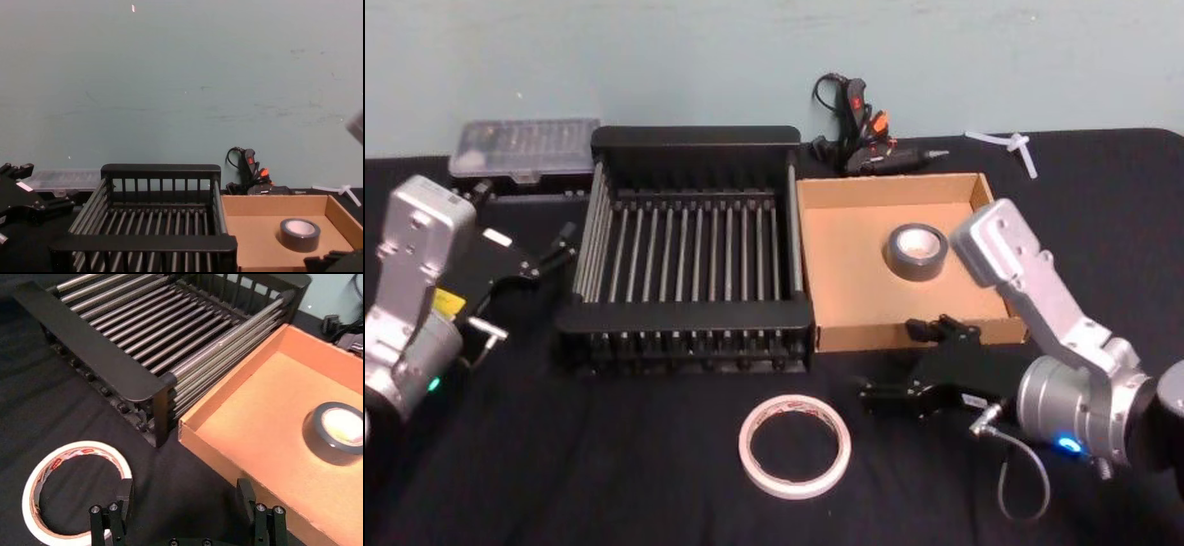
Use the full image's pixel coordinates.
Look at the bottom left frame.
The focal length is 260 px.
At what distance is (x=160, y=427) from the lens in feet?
0.73

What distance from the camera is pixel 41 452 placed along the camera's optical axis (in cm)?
24.6

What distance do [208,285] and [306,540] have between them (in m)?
0.34

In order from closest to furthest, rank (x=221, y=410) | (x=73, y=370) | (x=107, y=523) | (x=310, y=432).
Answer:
(x=107, y=523)
(x=310, y=432)
(x=221, y=410)
(x=73, y=370)

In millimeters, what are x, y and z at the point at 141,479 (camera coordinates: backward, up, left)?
(-233, -64, 37)

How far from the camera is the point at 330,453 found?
238 millimetres

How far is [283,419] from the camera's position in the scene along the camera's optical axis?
0.28m

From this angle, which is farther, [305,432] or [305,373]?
[305,373]

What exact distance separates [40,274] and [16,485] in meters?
0.41

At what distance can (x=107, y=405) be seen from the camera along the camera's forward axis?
0.28m

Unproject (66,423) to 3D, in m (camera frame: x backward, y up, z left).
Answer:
(-0.267, -0.014, 0.122)

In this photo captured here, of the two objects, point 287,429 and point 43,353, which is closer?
point 287,429

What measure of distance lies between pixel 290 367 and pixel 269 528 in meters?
0.23

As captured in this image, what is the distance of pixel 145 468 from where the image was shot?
24.0 centimetres

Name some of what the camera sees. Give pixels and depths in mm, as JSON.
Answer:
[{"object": "slatted black box", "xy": [91, 347], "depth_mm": 210}, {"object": "tan cardboard brown box", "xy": [259, 413], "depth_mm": 281}, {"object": "grey-silver tape", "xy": [341, 434], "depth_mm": 249}, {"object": "wide thin white tape", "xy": [76, 493], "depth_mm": 224}]

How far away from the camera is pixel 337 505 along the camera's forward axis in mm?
225

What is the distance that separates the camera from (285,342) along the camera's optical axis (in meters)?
0.33

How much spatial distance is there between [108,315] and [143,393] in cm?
23.3
